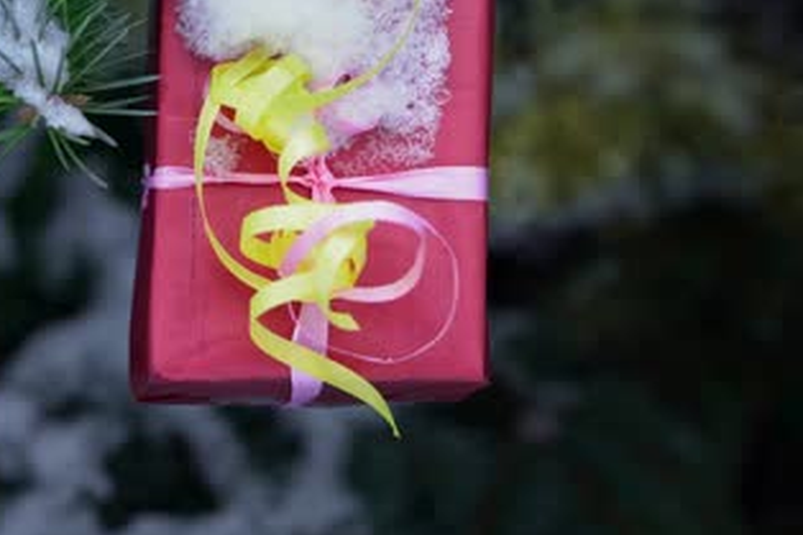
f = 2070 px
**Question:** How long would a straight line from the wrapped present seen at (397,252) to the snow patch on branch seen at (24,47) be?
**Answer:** ~3.8 in

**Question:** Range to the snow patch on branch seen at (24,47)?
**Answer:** ~17.1 in

